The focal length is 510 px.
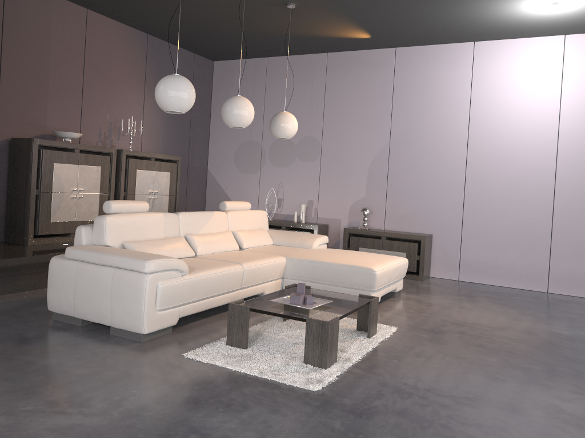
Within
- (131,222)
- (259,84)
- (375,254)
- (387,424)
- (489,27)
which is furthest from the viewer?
(259,84)

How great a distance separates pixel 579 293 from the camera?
18.8ft

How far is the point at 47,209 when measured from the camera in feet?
17.1

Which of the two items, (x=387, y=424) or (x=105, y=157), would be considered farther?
(x=105, y=157)

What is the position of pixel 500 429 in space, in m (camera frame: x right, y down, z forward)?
(0.95, 1.07, 2.30)

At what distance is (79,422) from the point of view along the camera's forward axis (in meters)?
2.12

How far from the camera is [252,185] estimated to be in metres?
7.78

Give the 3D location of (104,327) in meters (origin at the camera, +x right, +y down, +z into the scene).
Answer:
(-1.29, 0.92, 3.48)

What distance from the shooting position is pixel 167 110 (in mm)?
3819

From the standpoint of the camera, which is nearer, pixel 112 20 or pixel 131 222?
pixel 131 222

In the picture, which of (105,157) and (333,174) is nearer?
(105,157)

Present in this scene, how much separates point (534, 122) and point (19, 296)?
5.68m

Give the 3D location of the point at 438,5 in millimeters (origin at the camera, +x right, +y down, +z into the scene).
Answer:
(1495, -1935, 5182)

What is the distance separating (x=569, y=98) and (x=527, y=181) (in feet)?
3.42

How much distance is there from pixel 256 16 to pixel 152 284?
12.4 ft

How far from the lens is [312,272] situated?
4617 mm

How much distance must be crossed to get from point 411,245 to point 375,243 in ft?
1.53

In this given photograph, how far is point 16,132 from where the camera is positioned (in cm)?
528

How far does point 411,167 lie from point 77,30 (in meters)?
4.41

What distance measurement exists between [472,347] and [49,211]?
4.22m

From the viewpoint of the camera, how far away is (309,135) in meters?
7.34

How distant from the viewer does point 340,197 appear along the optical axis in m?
7.10

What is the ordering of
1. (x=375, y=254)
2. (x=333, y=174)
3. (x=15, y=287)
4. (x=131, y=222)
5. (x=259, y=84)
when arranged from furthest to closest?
(x=259, y=84)
(x=333, y=174)
(x=375, y=254)
(x=15, y=287)
(x=131, y=222)
